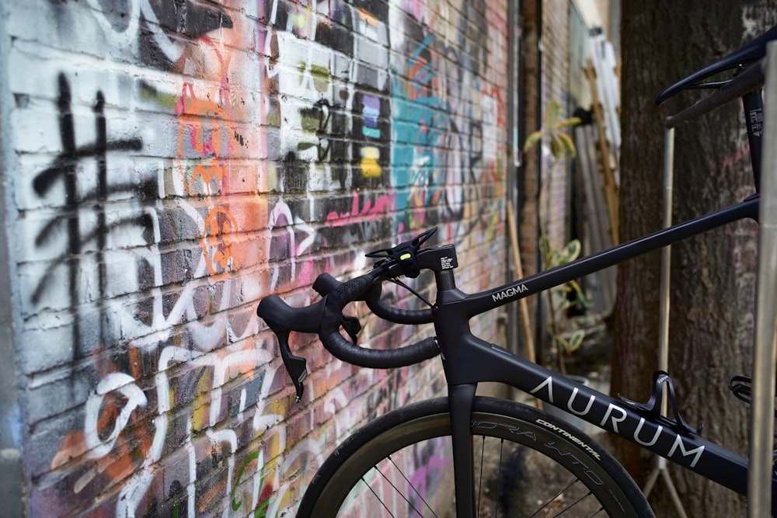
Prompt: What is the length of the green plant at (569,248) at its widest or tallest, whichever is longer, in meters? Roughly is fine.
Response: 1.0m

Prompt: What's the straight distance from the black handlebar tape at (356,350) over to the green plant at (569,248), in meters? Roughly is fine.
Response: 2.5m

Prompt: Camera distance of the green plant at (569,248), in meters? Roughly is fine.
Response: 4.0m

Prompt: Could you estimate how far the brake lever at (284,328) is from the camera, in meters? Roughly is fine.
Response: 1.7m

